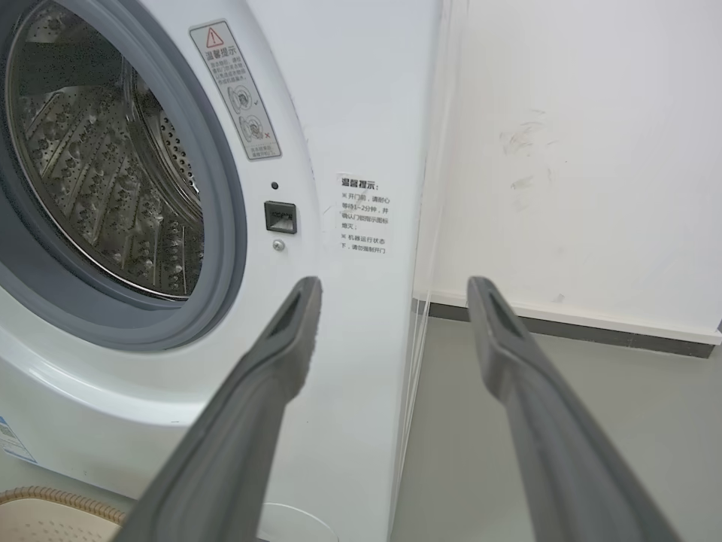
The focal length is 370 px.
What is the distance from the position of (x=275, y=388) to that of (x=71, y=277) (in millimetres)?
477

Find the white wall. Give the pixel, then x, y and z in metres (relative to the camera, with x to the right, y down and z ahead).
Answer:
[587, 150], at (0.449, -0.239, 0.697)

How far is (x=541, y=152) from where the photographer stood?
722 millimetres

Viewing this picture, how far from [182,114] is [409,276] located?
0.183 metres

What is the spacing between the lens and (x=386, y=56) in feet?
0.606

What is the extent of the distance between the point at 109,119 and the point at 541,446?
81.1 cm

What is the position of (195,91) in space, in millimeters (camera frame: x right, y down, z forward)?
(-106, -115, 242)

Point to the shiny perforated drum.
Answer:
(104, 173)

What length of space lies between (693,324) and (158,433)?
1059mm

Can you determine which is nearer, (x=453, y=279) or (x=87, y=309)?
(x=87, y=309)

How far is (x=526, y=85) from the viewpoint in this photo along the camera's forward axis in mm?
678

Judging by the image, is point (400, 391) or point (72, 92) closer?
point (400, 391)

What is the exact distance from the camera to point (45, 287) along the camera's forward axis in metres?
0.406

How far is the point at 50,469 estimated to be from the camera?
569mm

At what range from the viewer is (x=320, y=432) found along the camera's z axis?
344 millimetres

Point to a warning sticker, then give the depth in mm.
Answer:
[237,90], 233 mm

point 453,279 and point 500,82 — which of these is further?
point 453,279

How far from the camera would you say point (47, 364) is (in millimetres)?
441

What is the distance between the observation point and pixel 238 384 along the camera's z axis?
0.077 metres

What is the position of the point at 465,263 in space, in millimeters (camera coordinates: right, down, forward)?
(253, -19, 876)
